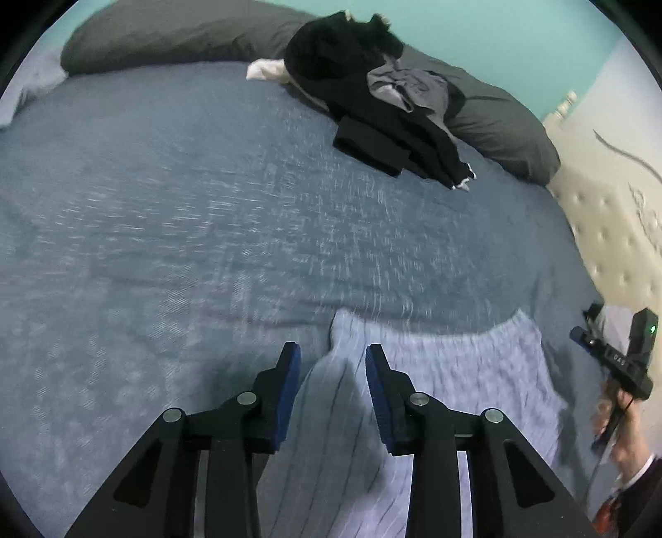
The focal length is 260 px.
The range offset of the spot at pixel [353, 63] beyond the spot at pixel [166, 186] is 5.0 inches.
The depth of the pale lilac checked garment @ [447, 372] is 8.0 inches.
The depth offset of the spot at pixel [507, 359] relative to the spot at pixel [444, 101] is -8.4 inches.
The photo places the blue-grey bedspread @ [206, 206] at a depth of 8.1 inches.
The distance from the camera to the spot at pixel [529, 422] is 8.2 inches.
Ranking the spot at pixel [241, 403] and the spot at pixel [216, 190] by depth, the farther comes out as the spot at pixel [216, 190].
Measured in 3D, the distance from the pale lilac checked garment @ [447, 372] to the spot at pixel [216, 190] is 10.8 inches.
